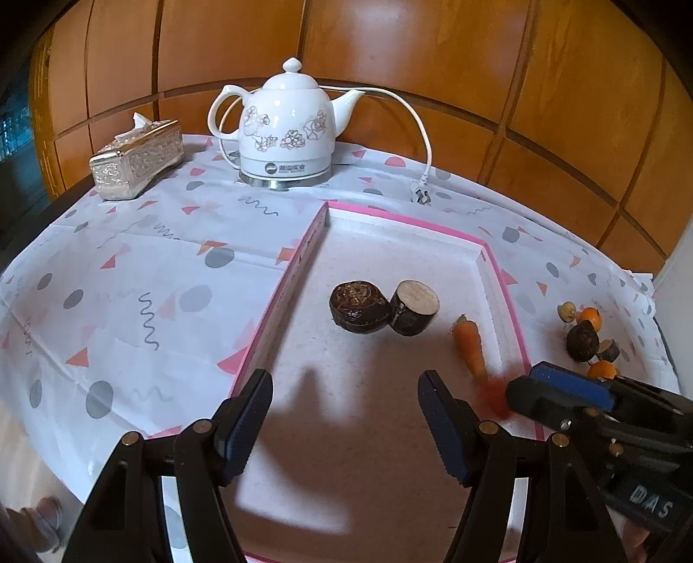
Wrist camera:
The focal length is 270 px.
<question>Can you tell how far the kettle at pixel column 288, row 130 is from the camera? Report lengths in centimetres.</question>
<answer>29.1 cm</answer>
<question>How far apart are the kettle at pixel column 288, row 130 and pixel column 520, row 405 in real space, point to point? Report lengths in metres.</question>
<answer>0.372 m</answer>
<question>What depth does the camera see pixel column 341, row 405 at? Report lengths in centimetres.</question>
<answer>15.5 cm</answer>
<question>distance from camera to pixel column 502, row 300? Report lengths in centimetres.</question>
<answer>21.4 cm</answer>
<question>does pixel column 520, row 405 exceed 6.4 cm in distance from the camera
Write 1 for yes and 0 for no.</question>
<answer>1</answer>
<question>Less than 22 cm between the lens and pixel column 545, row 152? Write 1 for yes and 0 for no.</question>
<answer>0</answer>
